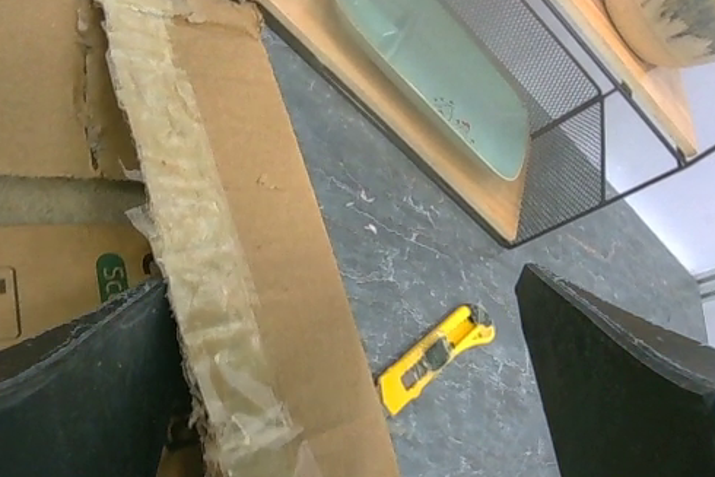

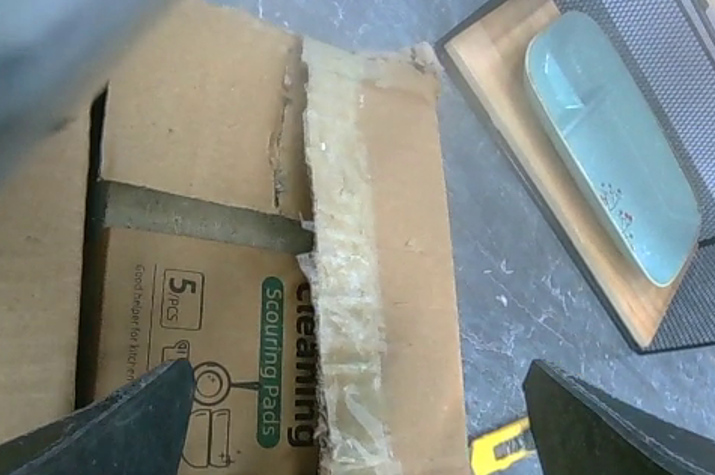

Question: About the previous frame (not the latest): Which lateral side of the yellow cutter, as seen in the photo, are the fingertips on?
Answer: left

